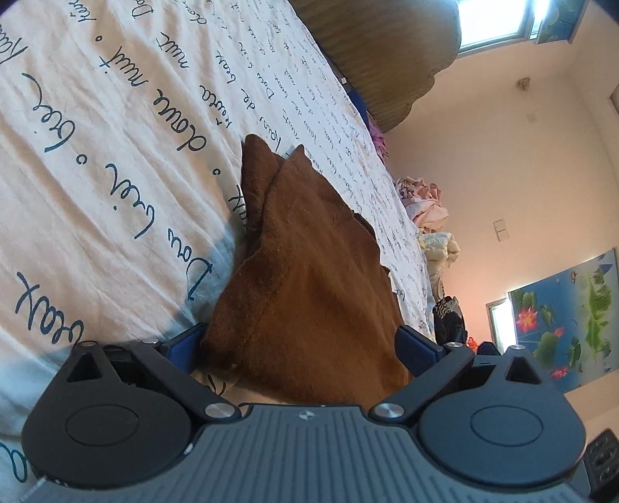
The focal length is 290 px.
Operator: Find how much deeper pixel (498, 283) is than pixel (170, 139) in this image. Give it in inches.
Robot: Depth difference is 75.0 inches.
Operator: How far does pixel (229, 313) lie from the point of view of this shot in inches?
Robot: The depth is 5.2 inches.
Operator: I'm trying to tell which is farther from the camera, pixel (147, 341) or pixel (411, 116).
Robot: Pixel (411, 116) is the farther one.
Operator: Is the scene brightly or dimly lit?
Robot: Brightly lit, with daylight
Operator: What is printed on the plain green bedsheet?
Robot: The sheet is white, with dark handwriting-style words
Operator: i need the depth for the brown garment at (305, 279)
Give it in inches.
Robot: It's roughly 8.1 inches from the lens.
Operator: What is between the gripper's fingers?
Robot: A brown piece of cloth
